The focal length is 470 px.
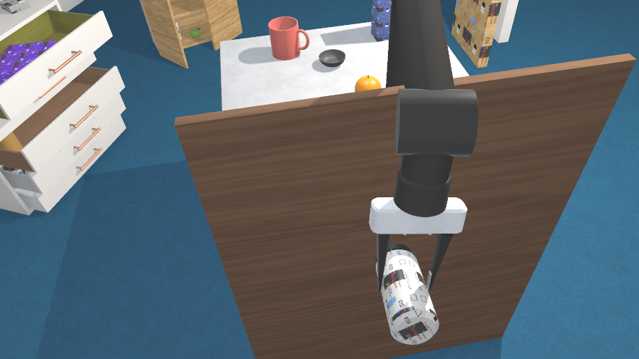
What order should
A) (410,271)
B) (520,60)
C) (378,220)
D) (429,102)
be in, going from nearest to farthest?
(429,102), (378,220), (410,271), (520,60)

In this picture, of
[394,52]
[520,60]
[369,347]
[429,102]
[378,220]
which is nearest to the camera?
[429,102]

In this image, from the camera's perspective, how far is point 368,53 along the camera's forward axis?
1.486 m

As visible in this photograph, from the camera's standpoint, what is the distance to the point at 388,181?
86.7 centimetres

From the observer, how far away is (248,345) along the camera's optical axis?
4.845ft

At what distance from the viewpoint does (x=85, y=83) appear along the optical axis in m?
2.105

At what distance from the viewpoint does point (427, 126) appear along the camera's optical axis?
0.517m

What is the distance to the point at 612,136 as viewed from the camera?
2.073 metres

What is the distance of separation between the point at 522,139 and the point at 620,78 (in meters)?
0.179

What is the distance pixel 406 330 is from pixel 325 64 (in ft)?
3.171

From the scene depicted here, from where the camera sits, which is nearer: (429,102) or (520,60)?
(429,102)

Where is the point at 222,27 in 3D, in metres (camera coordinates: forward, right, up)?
(2.751, -0.571, 0.894)

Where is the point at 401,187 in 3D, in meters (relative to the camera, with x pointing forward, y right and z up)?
(0.581, 0.102, -0.010)

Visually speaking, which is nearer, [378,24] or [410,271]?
[410,271]

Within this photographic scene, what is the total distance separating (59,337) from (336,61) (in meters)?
1.266

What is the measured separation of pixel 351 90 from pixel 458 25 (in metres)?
1.597

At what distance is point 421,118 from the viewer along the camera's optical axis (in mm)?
517

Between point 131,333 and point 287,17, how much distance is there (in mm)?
1135

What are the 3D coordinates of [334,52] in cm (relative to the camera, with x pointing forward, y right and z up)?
(146.3, 4.6, 39.7)

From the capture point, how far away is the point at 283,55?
1468 millimetres

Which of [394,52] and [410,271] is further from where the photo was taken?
[394,52]

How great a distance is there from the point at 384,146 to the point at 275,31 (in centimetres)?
76.7

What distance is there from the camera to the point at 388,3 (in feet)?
4.748
